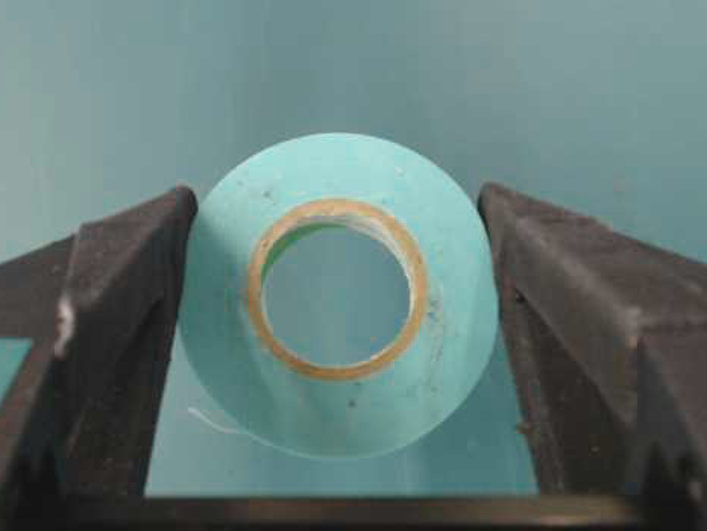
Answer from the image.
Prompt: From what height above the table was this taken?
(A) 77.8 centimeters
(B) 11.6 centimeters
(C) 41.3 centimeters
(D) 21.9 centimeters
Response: D

